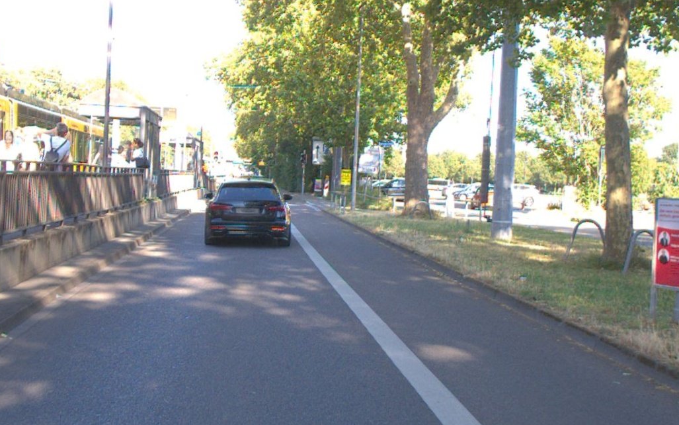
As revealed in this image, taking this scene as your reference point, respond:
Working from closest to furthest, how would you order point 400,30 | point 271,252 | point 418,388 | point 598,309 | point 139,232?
point 418,388, point 598,309, point 271,252, point 139,232, point 400,30

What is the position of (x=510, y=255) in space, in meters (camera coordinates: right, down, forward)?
(3.12, 0.74, 19.85)

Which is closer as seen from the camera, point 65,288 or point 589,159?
point 65,288

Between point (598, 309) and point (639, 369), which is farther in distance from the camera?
point (598, 309)

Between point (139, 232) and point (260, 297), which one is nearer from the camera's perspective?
point (260, 297)

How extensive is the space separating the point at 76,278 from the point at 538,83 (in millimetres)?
49380

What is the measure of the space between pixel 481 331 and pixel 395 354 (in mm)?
1844

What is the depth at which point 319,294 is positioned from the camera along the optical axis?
13617 millimetres

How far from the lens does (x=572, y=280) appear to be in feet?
48.7

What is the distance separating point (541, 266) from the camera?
56.8ft

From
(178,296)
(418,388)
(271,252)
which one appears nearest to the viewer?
(418,388)

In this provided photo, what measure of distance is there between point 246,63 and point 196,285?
2516 inches

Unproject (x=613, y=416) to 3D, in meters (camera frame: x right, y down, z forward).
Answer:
(1.80, 1.27, 7.22)

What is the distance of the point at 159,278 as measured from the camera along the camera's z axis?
15.3 meters

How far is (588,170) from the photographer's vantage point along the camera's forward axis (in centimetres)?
6178

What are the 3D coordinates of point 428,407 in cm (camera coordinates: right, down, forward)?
(59, 124, 727)

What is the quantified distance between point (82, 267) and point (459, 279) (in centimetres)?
562

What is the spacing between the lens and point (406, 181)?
39986mm

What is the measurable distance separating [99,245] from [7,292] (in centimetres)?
765

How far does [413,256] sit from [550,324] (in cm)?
882

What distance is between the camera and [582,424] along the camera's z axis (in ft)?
22.7

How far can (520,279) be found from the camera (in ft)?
47.6

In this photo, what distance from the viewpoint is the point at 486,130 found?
2760 centimetres
